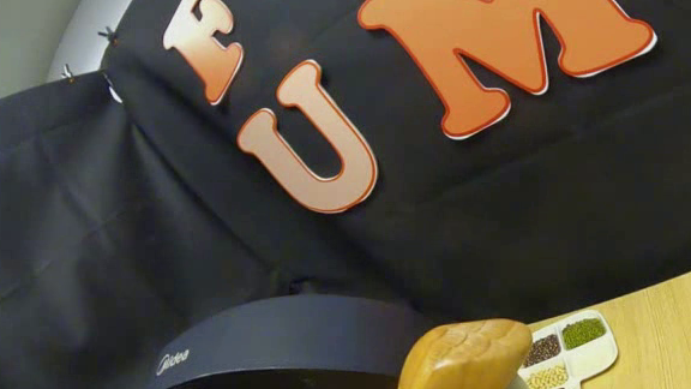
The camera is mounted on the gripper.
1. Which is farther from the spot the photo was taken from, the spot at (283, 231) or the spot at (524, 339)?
The spot at (283, 231), I'd say.
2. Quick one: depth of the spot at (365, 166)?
28.4in.
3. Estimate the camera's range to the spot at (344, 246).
I'd estimate 34.5in.
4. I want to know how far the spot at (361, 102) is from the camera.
The depth is 26.1in.
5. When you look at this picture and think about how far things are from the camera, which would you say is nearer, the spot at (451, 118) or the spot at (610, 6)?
the spot at (610, 6)
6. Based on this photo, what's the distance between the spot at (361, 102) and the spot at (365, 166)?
Somewhere around 5.4in.
